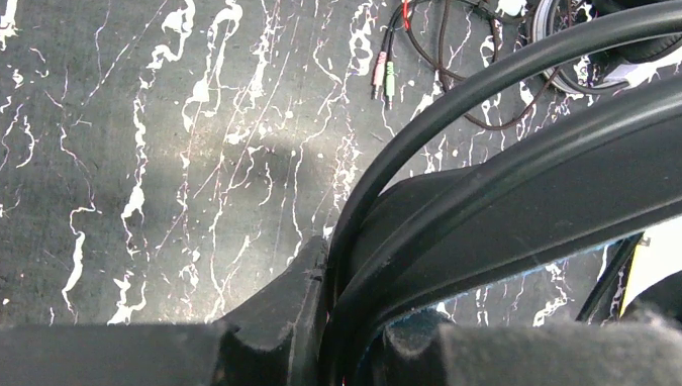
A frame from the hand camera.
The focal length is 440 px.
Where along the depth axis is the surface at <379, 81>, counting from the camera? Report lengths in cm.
44.0

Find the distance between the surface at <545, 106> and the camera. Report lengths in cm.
52.4

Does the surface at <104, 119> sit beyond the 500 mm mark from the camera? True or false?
false

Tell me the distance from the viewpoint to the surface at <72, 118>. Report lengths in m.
0.350

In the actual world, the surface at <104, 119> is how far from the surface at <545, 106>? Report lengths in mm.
473

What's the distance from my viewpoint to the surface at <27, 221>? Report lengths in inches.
13.5

